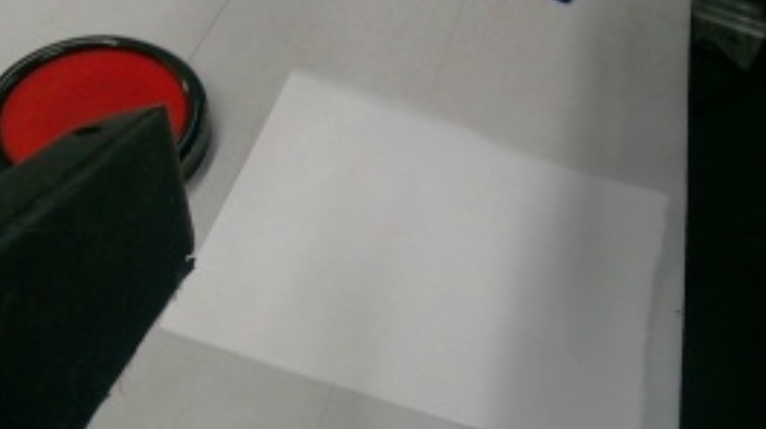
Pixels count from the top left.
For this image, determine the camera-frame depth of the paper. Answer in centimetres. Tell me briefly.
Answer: Its depth is about 21.2 cm.
